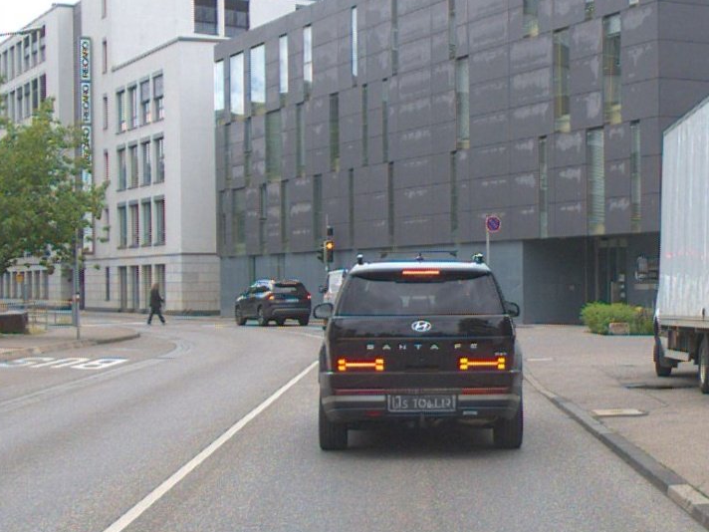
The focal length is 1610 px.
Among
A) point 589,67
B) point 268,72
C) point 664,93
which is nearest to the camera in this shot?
point 664,93

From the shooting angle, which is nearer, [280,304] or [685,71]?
[685,71]

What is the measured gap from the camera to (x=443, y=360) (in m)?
13.7

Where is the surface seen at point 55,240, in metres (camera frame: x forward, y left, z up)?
(45.16, 8.32, 0.68)

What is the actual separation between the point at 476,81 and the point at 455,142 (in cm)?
270

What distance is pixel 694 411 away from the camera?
16.9 m

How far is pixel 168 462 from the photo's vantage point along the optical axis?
14.0m

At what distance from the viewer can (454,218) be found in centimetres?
5917

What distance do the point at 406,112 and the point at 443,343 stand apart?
49.2 metres

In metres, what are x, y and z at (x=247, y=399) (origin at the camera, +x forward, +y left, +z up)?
(21.64, 1.44, -1.70)

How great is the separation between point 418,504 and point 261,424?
6645 mm

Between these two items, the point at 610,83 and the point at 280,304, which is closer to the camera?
the point at 610,83

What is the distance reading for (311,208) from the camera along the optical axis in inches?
2841

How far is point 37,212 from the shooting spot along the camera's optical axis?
44.3 metres

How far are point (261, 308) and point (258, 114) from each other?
20.7m

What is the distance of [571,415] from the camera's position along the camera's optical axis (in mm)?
17818

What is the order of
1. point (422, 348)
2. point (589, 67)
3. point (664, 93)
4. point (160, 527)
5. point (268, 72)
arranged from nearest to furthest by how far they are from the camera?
point (160, 527)
point (422, 348)
point (664, 93)
point (589, 67)
point (268, 72)

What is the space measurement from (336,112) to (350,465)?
56710 mm

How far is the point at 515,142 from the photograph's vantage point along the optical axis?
54709 mm

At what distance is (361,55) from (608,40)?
18.7m

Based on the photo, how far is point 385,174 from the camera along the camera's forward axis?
212 ft

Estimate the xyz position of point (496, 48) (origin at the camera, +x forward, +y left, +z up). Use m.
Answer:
(55.93, -4.94, 7.22)

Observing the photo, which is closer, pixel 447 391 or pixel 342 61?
pixel 447 391
